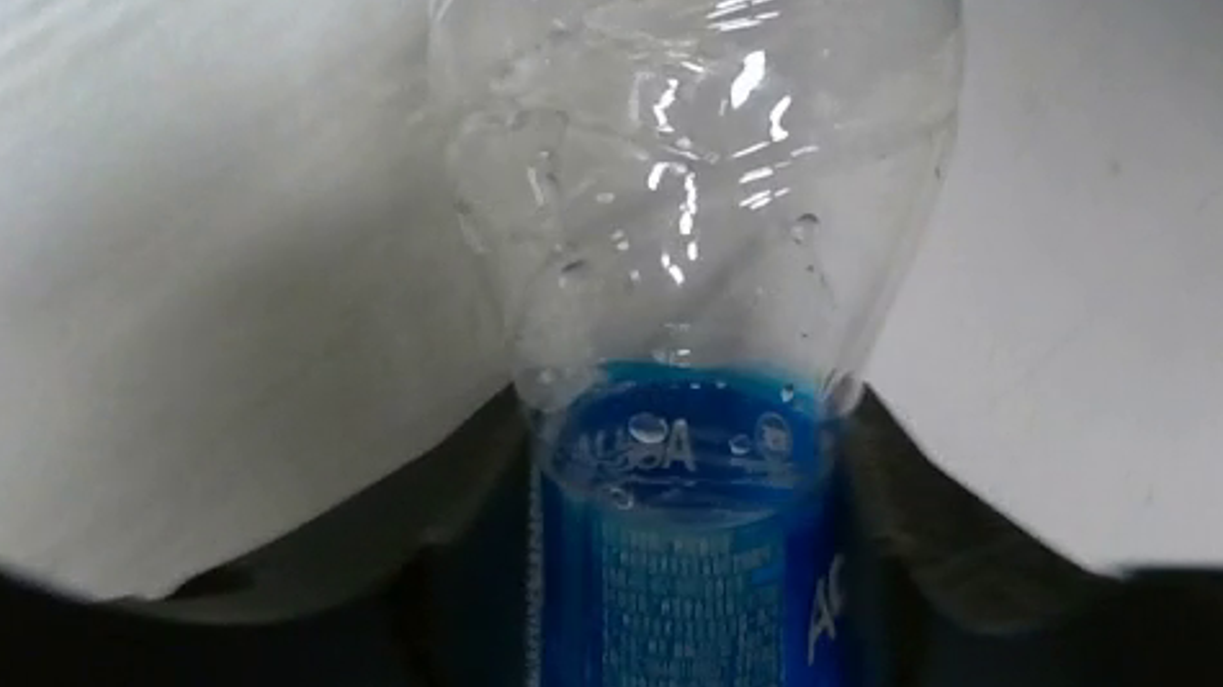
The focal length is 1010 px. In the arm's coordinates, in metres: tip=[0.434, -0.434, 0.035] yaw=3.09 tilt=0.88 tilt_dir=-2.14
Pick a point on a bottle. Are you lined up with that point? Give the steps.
Bottle: pixel (696, 42)
Where the gripper would land if lowered straight down: (635, 369)
Offset right in the picture ≈ 0.007 m
Offset up in the picture ≈ 0.052 m
Picture right, in the arm's axes = (cos(yaw), sin(yaw)) = (cos(3.09), sin(3.09)) = (-0.999, 0.052)
Picture up, in the arm's axes = (-sin(yaw), cos(yaw)) = (-0.052, -0.999)
Move = offset right * picture right + offset up * picture up = 0.007 * (-0.999, 0.052) + 0.052 * (-0.052, -0.999) = (-0.010, -0.052) m
Goal = tip + move = (0.434, -0.434) + (-0.010, -0.052) = (0.424, -0.486) m
Distance to move = sqrt((-0.010)^2 + (-0.052)^2) = 0.053 m
Lined up (within 0.02 m)? 0.053 >= 0.02, so no
